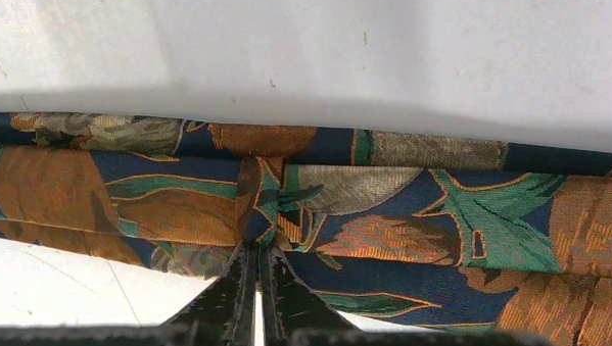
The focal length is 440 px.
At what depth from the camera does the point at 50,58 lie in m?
0.146

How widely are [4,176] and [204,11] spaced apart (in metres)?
0.094

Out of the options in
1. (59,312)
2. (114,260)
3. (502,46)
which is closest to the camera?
(502,46)

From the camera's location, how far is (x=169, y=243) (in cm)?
15.2

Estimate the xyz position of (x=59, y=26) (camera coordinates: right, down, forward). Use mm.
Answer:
(-83, -50, 142)

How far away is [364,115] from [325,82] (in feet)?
0.052

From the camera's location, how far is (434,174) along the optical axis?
5.30 inches

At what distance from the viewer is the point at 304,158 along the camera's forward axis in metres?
0.141

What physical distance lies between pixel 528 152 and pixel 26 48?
167 mm

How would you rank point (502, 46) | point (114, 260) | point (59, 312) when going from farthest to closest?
point (59, 312) > point (114, 260) > point (502, 46)

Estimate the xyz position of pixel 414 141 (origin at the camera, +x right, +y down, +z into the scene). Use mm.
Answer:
(32, -9, 138)

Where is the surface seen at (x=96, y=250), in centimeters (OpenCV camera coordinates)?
(-8.2, 3.0, 16.2)

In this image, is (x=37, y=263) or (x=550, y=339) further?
(x=37, y=263)

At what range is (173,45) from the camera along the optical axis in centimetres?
14.0

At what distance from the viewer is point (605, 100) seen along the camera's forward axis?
5.16 inches

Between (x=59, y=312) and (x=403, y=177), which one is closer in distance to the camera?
(x=403, y=177)

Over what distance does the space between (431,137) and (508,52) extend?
3.0 centimetres

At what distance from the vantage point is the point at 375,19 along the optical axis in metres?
0.131

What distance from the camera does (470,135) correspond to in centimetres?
13.8

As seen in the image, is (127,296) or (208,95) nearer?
(208,95)

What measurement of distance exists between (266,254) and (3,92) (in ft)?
0.383

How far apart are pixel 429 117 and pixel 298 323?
8.3 cm

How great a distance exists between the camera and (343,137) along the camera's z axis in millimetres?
139
